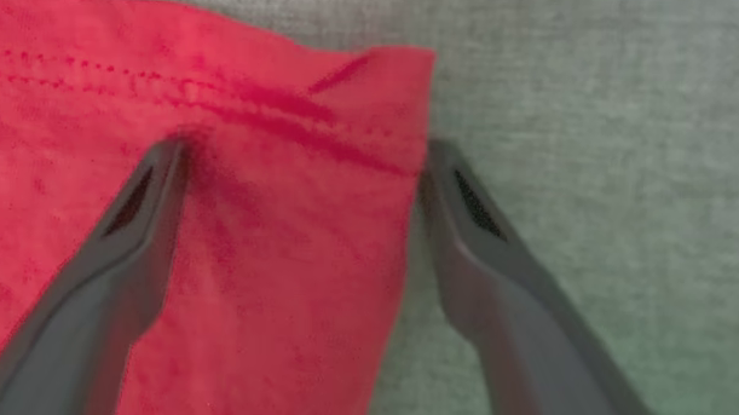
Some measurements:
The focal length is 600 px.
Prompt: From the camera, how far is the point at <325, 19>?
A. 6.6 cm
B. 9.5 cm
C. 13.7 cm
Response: B

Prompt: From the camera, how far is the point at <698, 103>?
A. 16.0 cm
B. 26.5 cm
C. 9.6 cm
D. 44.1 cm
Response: C

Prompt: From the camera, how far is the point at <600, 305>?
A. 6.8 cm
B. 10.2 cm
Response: B

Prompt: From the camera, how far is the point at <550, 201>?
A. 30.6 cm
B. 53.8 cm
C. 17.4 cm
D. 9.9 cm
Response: D

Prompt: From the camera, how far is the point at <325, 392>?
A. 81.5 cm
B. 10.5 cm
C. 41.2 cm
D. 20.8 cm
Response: B

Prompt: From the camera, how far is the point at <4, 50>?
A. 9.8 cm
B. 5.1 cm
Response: A

